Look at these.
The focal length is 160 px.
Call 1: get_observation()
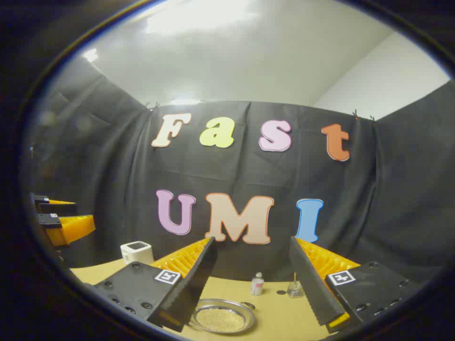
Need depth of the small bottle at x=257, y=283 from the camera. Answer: 540 millimeters.
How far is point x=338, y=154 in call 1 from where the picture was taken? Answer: 779 millimeters.
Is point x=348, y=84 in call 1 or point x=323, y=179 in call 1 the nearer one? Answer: Point x=323, y=179 in call 1.
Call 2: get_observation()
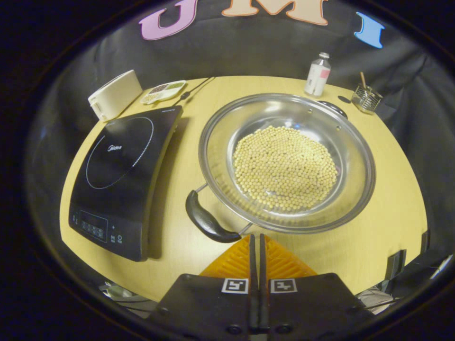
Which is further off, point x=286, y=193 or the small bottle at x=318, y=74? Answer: The small bottle at x=318, y=74.
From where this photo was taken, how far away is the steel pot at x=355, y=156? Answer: 184 millimeters.
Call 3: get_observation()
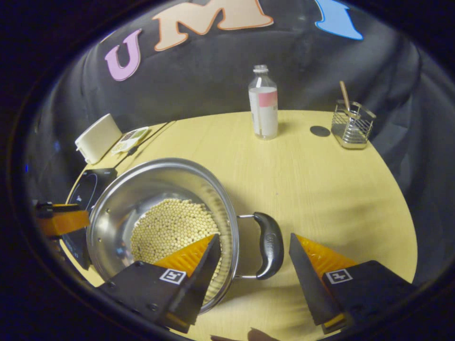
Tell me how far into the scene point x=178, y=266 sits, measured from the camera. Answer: 84 millimeters.
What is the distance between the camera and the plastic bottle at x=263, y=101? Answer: 274 millimeters.
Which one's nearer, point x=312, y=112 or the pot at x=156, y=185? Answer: The pot at x=156, y=185.
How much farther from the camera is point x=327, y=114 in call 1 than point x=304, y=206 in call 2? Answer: 662 millimeters.
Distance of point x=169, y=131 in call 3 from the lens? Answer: 517 millimeters.
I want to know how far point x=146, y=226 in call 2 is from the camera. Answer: 191 millimeters.
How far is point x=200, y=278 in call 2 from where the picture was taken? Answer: 67 millimeters.
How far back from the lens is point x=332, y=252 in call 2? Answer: 164 millimeters.
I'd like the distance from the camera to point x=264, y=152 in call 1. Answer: 868 millimeters.
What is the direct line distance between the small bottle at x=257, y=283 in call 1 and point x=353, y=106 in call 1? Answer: 2170 millimeters.
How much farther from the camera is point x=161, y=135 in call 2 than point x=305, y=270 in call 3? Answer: 196 millimeters.
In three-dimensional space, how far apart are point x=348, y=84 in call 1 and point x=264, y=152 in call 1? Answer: 2034 millimeters.
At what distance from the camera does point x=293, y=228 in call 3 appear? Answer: 189 millimeters.
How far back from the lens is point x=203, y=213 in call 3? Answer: 233 millimeters.
